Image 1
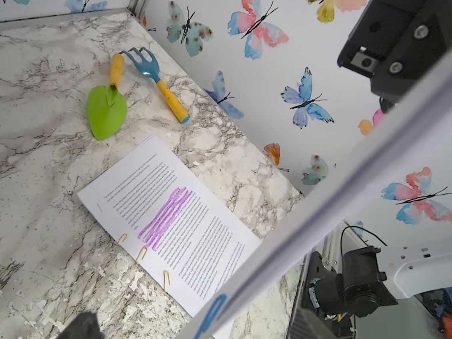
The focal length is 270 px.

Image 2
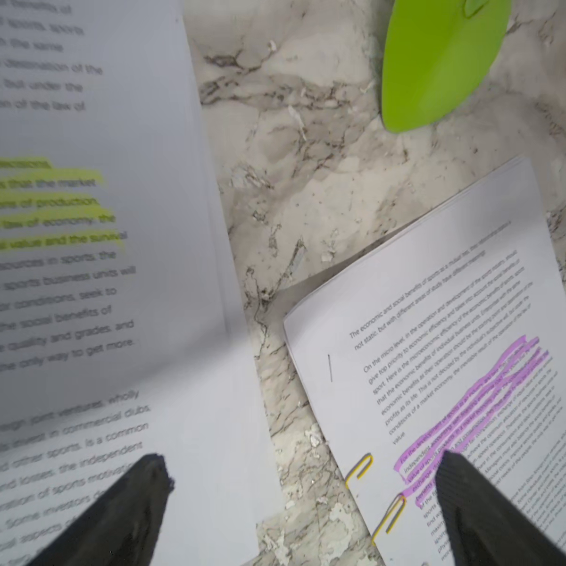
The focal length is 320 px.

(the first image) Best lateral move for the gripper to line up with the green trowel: left.
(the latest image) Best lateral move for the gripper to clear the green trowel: left.
